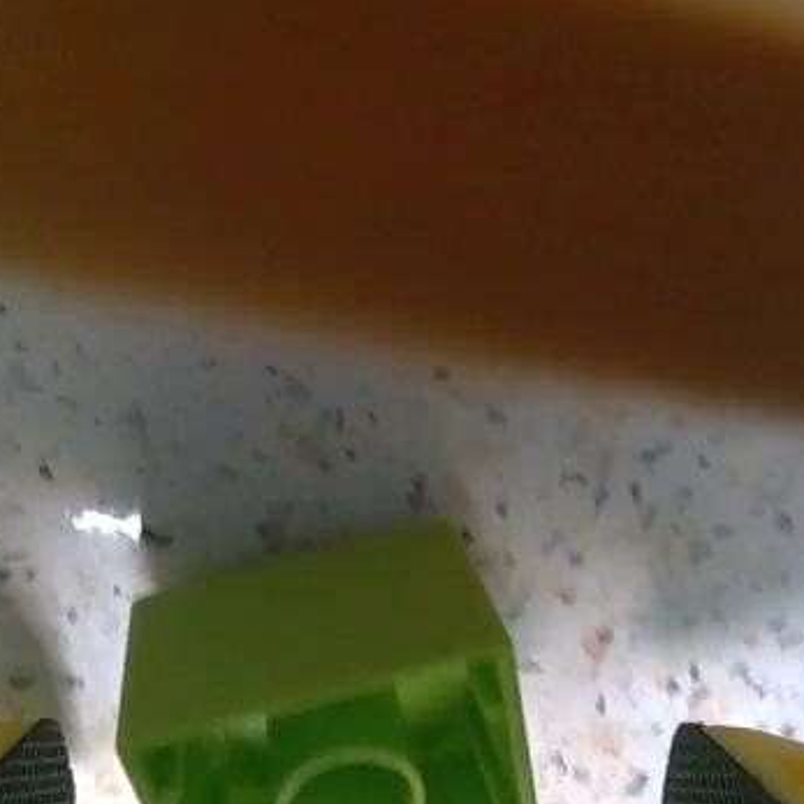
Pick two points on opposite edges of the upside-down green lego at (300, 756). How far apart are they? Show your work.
Real size ≈ 3.1 cm
Endpoints: (140, 801), (519, 696)
Apparent size = √((519 - 140)² + (801 - 696)²) = 393 px
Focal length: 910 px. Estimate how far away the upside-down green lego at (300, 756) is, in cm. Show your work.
Depth = focal length × real size / apparent size = 910 × 3.1 / 393 = 7.2 cm
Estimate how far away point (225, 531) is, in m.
0.09
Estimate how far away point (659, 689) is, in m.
0.11
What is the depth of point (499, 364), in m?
0.09
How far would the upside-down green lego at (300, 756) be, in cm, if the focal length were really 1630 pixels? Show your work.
Depth = focal length × real size / apparent size = 1630 × 3.1 / 393 = 12.9 cm
